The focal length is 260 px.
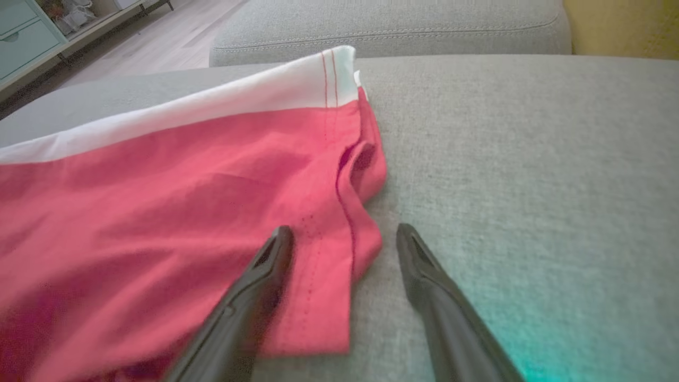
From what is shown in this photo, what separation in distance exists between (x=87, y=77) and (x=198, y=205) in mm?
2177

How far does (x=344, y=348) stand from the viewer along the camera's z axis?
0.08 meters

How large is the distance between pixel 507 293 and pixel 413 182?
55 millimetres

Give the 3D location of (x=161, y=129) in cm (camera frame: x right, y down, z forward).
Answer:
(-9.3, -4.3, 13.5)

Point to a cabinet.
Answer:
(27, 37)

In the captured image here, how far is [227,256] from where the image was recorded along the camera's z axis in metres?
0.10

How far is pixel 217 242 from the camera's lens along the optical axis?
4.08 inches

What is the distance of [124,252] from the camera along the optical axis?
0.10 metres

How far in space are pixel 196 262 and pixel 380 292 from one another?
0.07 meters

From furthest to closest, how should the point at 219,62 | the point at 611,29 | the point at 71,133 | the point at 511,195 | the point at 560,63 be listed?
the point at 219,62 > the point at 611,29 > the point at 560,63 > the point at 71,133 > the point at 511,195

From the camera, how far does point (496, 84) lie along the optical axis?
0.16m

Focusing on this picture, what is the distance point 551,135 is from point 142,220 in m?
0.19

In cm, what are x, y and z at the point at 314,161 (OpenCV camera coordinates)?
(-1.2, -2.3, 11.7)

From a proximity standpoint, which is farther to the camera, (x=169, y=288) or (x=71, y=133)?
(x=71, y=133)

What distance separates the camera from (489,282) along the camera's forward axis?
0.09 meters

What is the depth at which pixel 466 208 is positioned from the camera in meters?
0.10

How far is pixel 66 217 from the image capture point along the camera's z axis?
0.12 meters

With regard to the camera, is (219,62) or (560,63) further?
(219,62)
